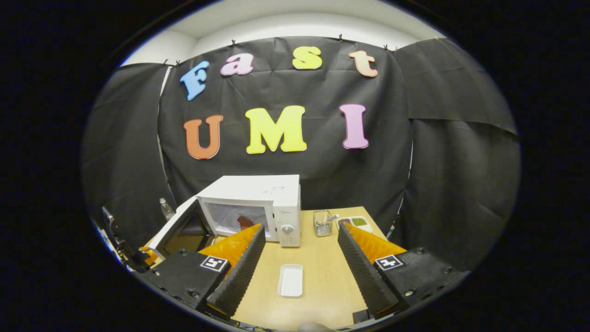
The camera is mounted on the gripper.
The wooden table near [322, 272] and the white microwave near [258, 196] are 0.40 m apart.
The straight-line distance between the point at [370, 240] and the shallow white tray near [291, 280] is 0.44 m.
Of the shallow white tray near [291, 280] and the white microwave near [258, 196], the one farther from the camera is the white microwave.
